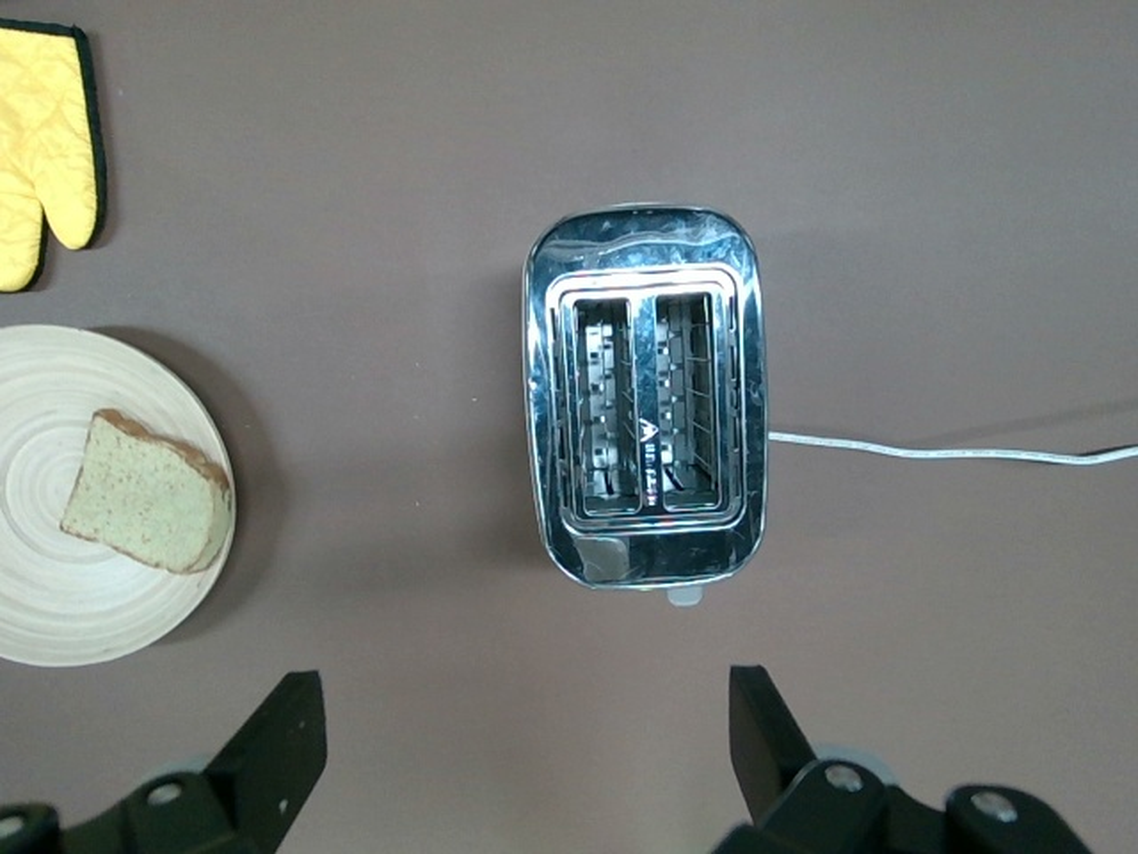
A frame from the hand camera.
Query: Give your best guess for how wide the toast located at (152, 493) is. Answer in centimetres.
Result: 14.6 centimetres
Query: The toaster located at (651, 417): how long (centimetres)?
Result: 24.5 centimetres
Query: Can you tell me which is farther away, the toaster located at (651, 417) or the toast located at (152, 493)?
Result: the toast
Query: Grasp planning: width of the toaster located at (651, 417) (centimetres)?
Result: 15.5 centimetres
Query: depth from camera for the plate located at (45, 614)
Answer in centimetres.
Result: 63.1 centimetres
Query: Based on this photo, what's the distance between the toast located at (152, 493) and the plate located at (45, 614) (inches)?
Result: 6.9 inches
